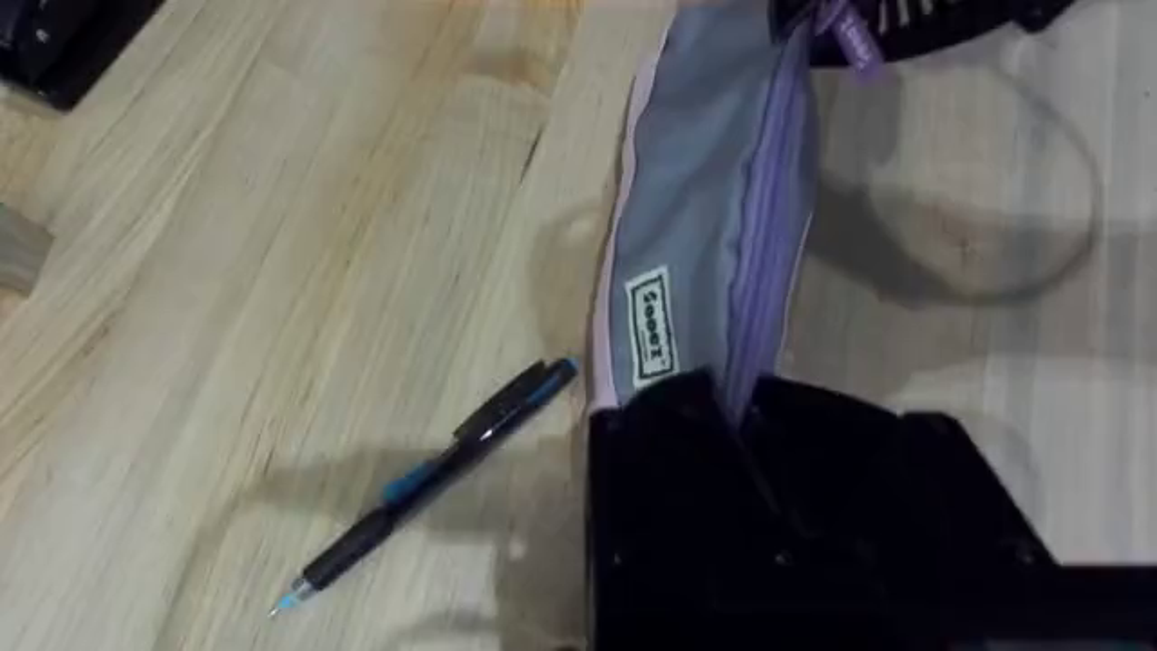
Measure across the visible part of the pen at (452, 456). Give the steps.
Physical size: about 14.6 cm
Edges: (270, 612), (567, 359)
Apparent size = sqrt((567 - 270)^2 + (612 - 359)^2) = 390 px
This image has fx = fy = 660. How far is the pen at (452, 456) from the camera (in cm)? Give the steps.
Depth = focal length * physical size / apparent size = 660 * 14.6 / 390 = 24.7 cm
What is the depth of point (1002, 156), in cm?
33.3
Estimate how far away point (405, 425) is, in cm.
26.7
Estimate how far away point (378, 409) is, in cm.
26.8
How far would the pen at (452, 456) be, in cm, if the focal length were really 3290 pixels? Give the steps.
Depth = focal length * physical size / apparent size = 3290 * 14.6 / 390 = 123.2 cm
